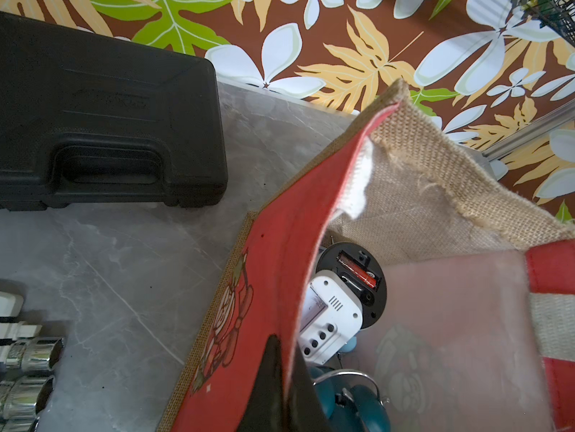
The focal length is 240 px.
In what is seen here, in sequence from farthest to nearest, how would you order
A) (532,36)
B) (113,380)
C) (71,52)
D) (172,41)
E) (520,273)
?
(532,36), (172,41), (71,52), (113,380), (520,273)

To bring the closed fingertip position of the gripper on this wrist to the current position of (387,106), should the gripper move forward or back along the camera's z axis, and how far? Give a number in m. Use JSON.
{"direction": "forward", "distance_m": 0.019}

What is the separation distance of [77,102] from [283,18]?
30.1 centimetres

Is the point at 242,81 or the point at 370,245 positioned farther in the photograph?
the point at 242,81

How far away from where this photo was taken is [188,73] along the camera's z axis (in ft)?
1.000

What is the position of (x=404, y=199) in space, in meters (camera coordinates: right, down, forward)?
(0.090, -0.012, 0.188)

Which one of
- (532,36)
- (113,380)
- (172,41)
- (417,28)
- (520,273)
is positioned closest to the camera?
(520,273)

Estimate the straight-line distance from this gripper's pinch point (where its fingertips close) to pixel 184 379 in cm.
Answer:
20.8

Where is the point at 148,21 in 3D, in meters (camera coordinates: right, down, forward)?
(-0.207, -0.270, 0.349)

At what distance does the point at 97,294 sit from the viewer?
24.4cm

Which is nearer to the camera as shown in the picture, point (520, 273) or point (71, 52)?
point (520, 273)

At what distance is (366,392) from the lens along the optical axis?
19.0 centimetres

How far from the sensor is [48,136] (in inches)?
8.47

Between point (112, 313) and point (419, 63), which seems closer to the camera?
point (112, 313)

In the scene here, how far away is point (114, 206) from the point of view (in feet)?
0.909

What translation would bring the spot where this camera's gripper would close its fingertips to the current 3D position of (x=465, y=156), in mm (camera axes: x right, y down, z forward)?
(96, -79, 34)

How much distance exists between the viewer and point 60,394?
0.209 meters

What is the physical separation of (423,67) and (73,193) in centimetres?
58.6

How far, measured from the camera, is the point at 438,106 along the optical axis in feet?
1.877

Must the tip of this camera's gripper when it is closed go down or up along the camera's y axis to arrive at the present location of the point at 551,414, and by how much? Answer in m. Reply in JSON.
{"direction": "down", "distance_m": 0.071}

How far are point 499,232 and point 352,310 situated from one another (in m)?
0.121

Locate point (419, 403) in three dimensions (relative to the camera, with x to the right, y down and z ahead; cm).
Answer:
(11.9, 15.9, 22.4)

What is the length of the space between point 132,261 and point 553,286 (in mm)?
373

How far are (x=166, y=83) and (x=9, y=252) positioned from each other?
0.753 feet

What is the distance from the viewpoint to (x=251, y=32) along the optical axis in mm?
381

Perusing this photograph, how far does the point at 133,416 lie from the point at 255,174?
29.5cm

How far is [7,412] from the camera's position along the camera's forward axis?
181 mm
